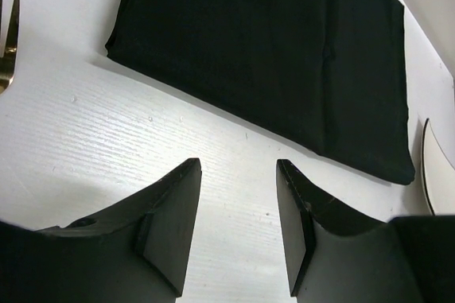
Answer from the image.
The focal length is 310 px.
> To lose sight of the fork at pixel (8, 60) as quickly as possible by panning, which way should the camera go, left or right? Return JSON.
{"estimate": "right"}
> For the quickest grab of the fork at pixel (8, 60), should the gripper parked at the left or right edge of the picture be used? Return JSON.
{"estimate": "left"}
